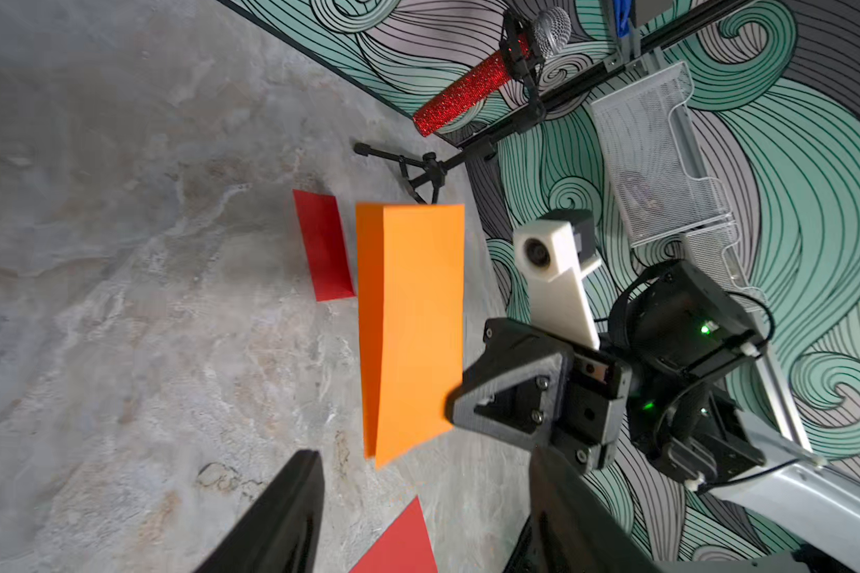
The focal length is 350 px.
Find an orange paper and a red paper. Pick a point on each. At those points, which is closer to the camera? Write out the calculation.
Orange paper: pixel (409, 239), depth ≈ 16.5 cm
Red paper: pixel (319, 219), depth ≈ 40.4 cm
Comparison: 16.5 < 40.4
Closer to the camera: orange paper
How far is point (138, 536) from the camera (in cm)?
20.9
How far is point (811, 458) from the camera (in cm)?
28.6
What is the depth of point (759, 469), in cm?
26.4
